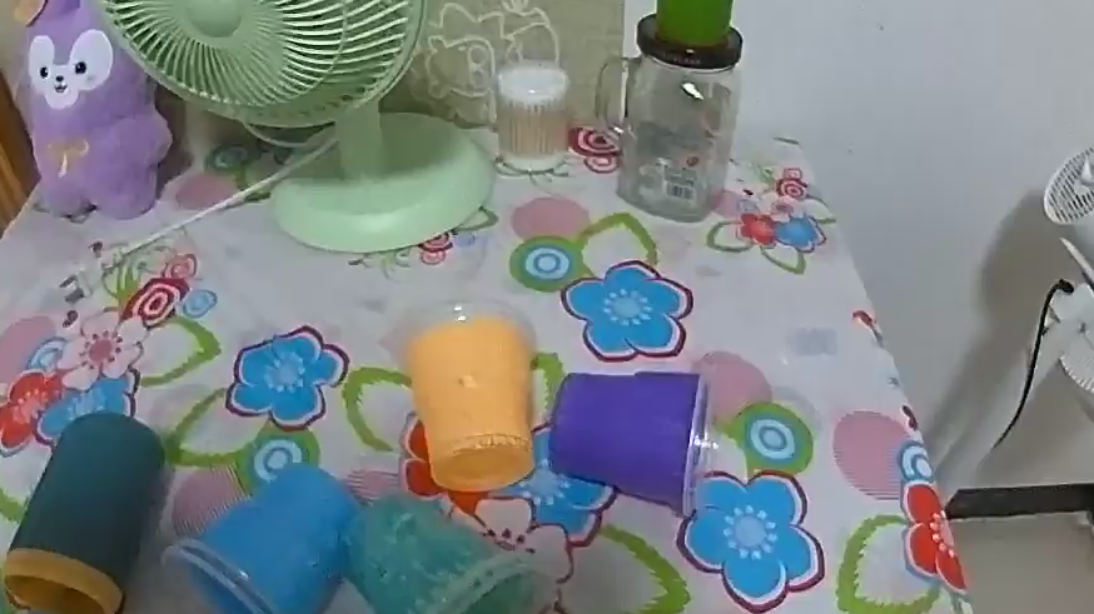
> If a vertical crop line were drawn between the orange cup at [463, 354] and the purple cup at [637, 433], which side, left or right, should you keep to retain the orange cup at [463, 354]?
left
> If the orange cup at [463, 354] and the blue cup at [262, 563] were packed into a tray keeping their left-to-right order from the photo, which end would the blue cup at [262, 563] go in, left or right?
left
> If the purple cup at [637, 433] and the blue cup at [262, 563] were both pushed leftward across the camera's view, which of the purple cup at [637, 433] or the blue cup at [262, 563] would be in the lead?
the blue cup
> In a NumPy image array indexed as img[row, col] with row 0 at the top, is the row index of the orange cup at [463, 354] larger than that of the blue cup at [262, 563]?
no
